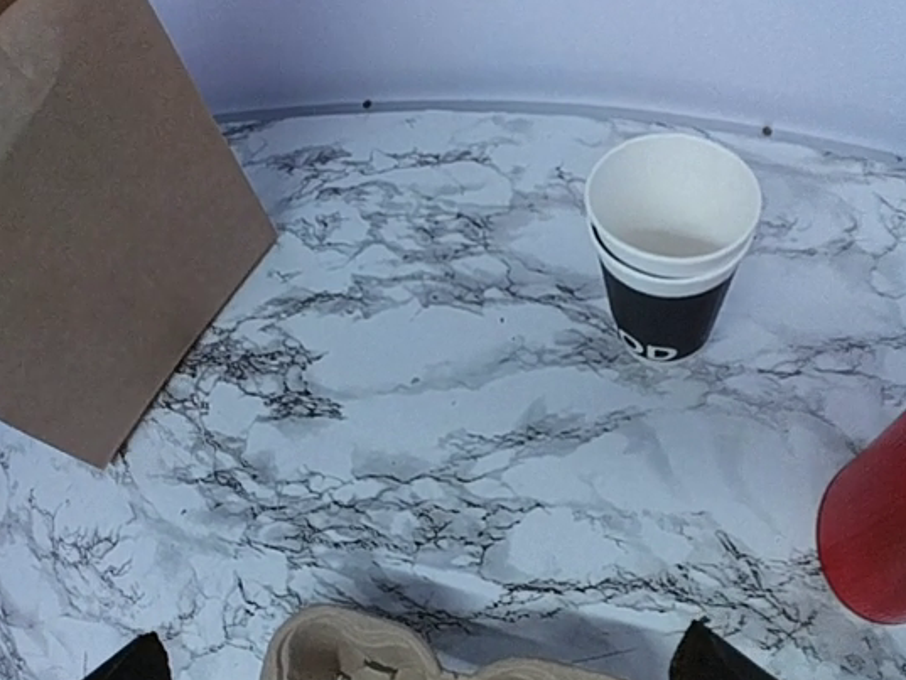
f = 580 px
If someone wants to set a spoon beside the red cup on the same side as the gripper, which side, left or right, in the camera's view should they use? left
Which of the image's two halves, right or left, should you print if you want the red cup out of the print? left
